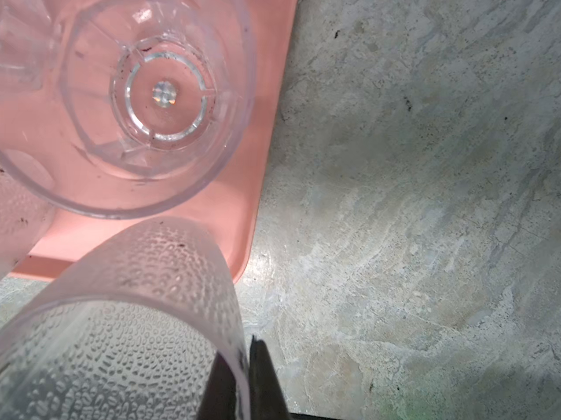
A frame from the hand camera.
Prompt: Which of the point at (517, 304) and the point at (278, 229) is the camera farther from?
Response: The point at (517, 304)

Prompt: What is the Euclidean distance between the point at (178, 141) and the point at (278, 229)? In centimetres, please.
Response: 8.3 centimeters

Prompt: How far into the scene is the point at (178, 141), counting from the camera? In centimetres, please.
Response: 16.8 centimeters

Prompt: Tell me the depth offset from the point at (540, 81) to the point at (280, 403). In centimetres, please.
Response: -13.9 centimeters

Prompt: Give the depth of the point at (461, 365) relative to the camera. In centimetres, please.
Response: 25.4 centimeters

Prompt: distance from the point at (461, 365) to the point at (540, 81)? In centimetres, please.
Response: 19.3 centimeters

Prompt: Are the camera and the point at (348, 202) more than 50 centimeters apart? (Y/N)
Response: N

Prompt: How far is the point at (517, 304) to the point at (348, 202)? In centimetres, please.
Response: 15.0 centimeters

